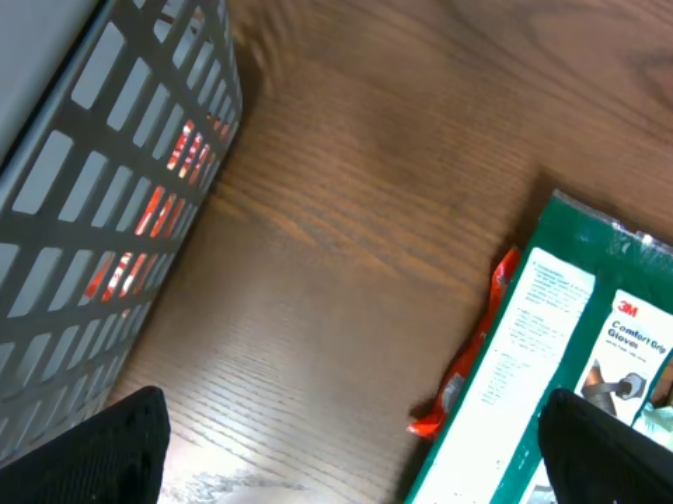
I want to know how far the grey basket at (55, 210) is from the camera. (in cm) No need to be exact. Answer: 15 cm.
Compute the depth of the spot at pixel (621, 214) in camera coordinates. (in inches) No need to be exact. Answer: 15 in.
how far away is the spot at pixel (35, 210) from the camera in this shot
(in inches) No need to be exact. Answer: 5 in.
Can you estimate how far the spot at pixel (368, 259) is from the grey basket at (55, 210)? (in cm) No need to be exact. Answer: 25 cm.
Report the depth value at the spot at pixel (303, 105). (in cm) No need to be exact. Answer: 38 cm.
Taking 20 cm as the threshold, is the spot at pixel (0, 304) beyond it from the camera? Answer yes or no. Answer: No.
